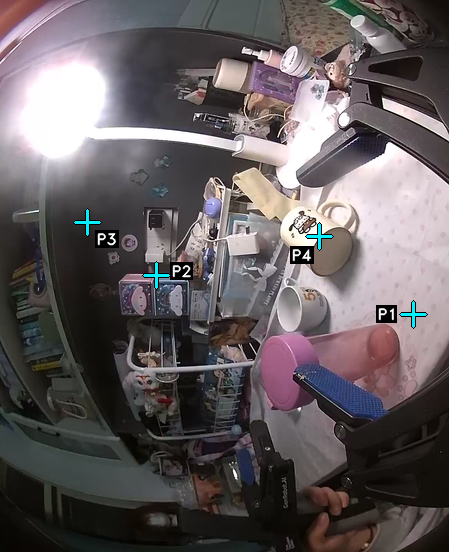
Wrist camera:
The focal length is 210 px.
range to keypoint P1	0.182 metres
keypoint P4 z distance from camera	0.259 metres
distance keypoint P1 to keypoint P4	0.160 metres
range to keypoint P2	0.540 metres
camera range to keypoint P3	0.490 metres
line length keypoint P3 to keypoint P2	0.270 metres
